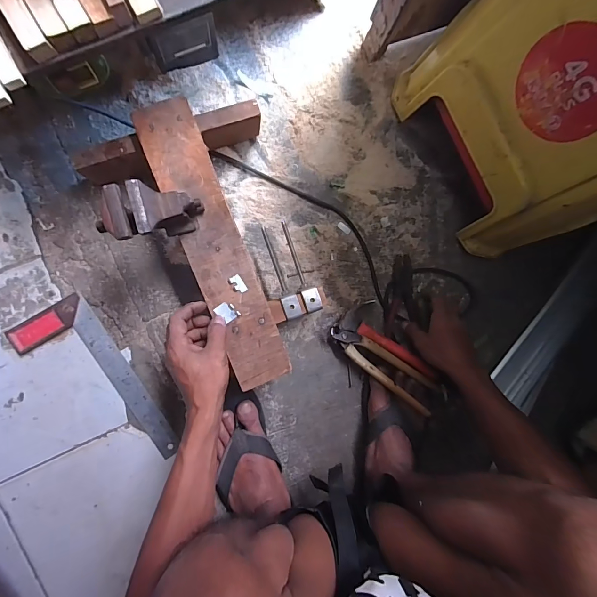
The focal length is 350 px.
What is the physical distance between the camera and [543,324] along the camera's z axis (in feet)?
2.14

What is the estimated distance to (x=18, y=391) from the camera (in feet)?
1.80

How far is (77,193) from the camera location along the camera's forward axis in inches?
22.35

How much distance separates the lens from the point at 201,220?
19.01 inches

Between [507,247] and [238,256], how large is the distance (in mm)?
466

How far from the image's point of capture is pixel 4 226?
54.2 cm

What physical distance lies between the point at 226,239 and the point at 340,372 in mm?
311

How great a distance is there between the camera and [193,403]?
1.383 ft

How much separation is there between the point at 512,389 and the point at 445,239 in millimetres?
304

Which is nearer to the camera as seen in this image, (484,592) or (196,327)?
(484,592)

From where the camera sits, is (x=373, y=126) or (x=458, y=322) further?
(x=373, y=126)

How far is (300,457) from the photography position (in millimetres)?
618

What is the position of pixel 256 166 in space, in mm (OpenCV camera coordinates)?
(-72, -230, 602)

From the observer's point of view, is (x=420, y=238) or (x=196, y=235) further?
(x=420, y=238)

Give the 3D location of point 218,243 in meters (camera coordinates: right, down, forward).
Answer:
(-0.111, -0.078, 0.485)

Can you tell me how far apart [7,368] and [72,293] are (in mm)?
148

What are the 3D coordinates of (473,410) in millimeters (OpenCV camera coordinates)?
(248, 158, 497)

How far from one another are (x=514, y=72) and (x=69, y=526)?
0.90 meters

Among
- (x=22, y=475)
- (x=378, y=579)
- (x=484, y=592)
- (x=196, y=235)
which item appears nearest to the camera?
(x=484, y=592)

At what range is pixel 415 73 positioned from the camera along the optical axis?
0.58 m

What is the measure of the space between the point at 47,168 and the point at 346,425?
2.164 ft

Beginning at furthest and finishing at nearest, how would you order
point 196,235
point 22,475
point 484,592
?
point 22,475, point 196,235, point 484,592

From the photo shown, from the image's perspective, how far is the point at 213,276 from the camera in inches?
19.18
